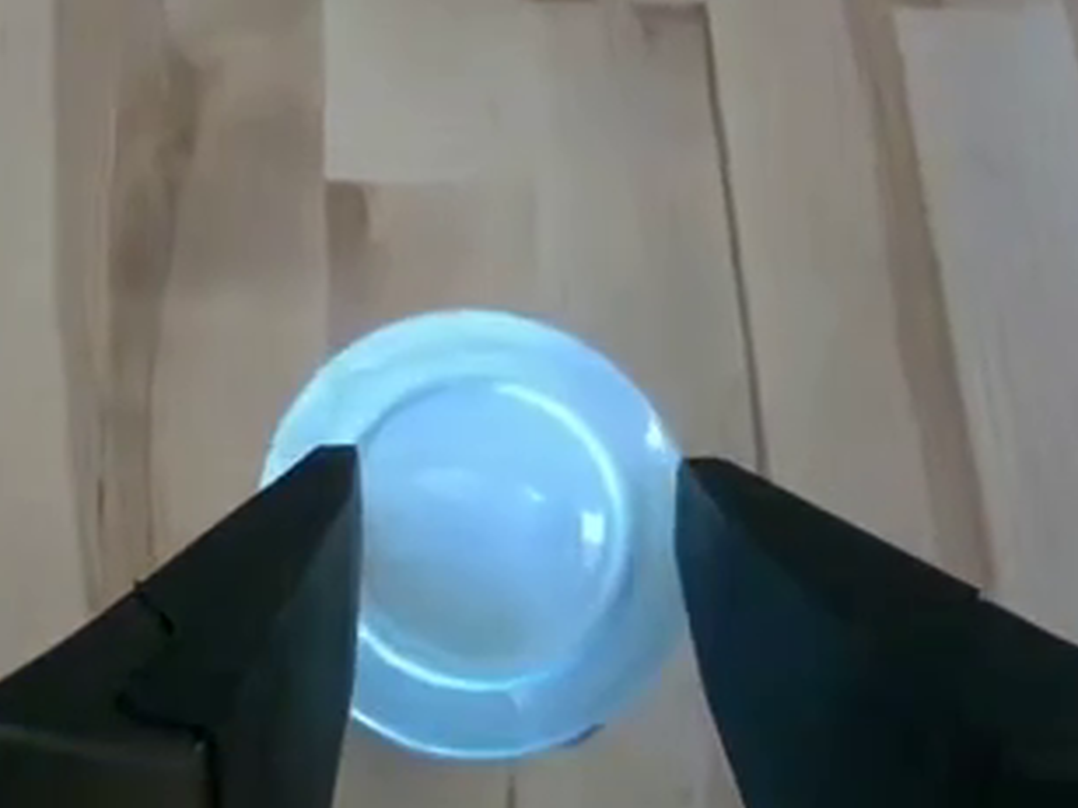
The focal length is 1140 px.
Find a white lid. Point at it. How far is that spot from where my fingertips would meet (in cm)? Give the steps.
Where the fingertips would meet: at (524, 500), depth ≈ 11.0 cm
White lid: at (481, 550), depth ≈ 11.6 cm
Forward = object depth - fingertip depth = 11.6 - 11.0 = 0.6 cm
Right of the fingertips ≈ -0.4 cm
Down from the fingertips ≈ 0.6 cm
Distance = √(forward² + right² + down²) = √(0.6² + (-0.4)² + 0.6²) = 0.9 cm
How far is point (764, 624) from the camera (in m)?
0.085
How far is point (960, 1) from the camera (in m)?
0.265
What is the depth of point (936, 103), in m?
0.256
